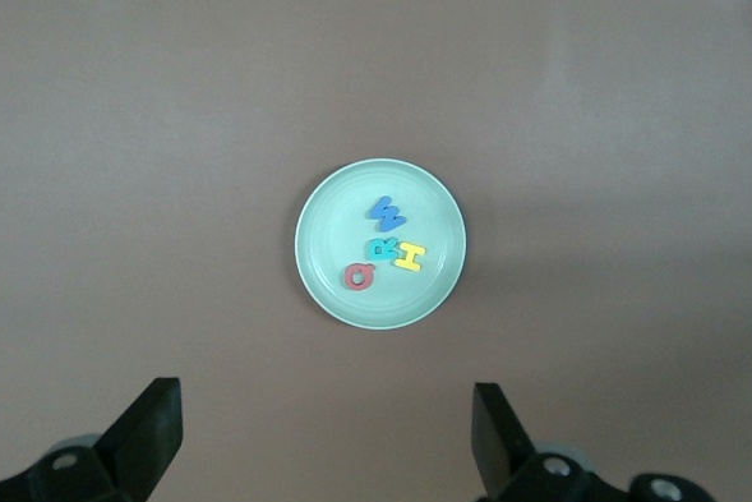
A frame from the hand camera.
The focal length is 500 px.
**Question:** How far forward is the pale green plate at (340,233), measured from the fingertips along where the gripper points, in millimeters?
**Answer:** 427

